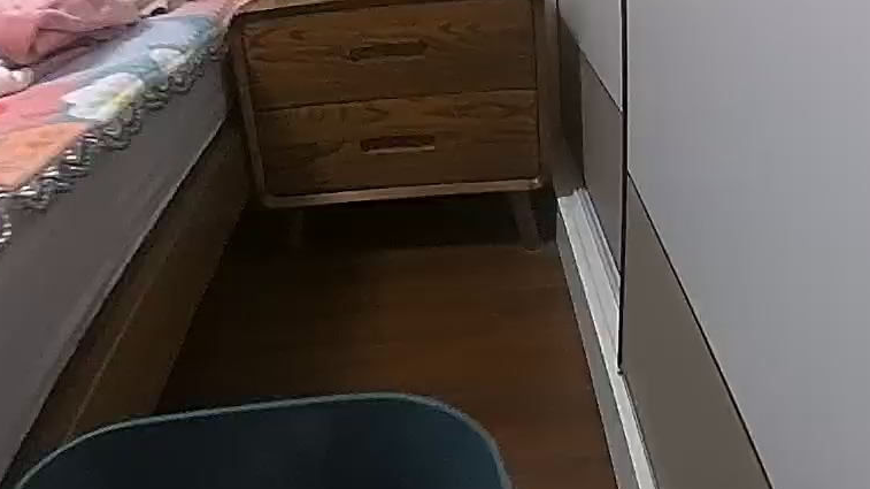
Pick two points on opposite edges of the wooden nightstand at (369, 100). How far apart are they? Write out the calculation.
Real size ≈ 49.5 cm
Edge pixels: (239, 100), (553, 100)
Apparent size = 553 - 239 = 314 px
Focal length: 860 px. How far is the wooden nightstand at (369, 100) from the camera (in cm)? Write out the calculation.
Depth = focal length × real size / apparent size = 860 × 49.5 / 314 = 135.6 cm
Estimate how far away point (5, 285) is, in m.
0.618
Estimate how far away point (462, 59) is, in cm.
125.3
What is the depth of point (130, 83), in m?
0.888
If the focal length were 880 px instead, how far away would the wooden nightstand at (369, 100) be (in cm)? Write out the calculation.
Depth = focal length × real size / apparent size = 880 × 49.5 / 314 = 138.7 cm
